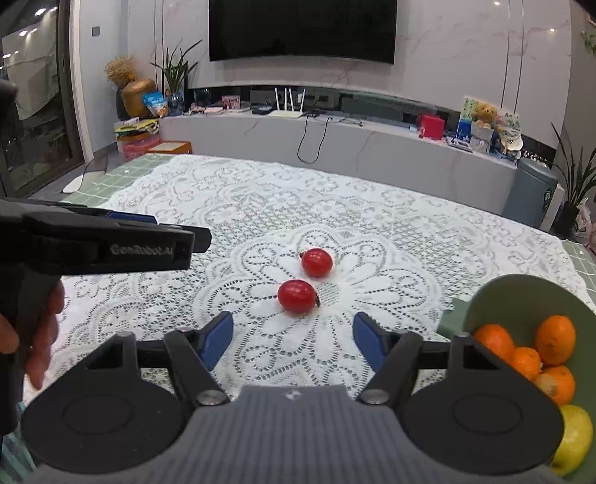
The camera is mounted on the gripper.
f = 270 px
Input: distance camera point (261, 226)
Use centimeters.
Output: Approximately 37.7 centimeters
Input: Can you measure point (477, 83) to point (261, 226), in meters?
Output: Approximately 1.662 meters
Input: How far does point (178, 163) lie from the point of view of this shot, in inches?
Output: Approximately 23.2 inches
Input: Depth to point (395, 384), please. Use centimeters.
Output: Approximately 6.2 centimeters
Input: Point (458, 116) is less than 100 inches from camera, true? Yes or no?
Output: Yes
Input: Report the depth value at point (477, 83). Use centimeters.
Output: Approximately 115.3 centimeters
